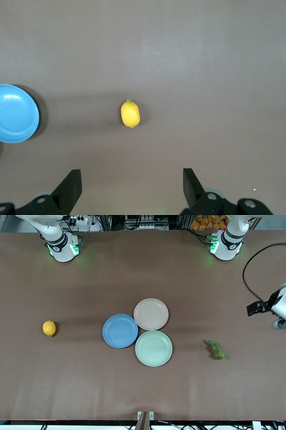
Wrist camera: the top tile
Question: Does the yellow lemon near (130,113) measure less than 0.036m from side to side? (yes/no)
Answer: no

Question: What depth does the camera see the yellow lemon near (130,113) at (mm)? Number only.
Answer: 551

